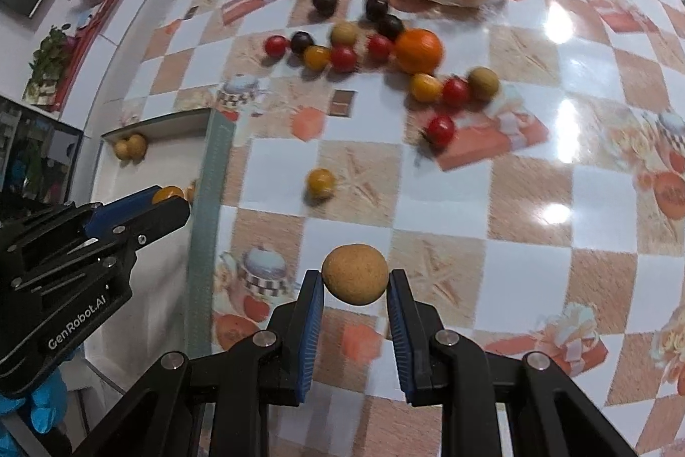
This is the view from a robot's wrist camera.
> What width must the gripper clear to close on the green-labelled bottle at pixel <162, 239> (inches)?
I can't see the green-labelled bottle here.
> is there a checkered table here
yep
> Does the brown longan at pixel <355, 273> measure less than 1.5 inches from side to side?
yep
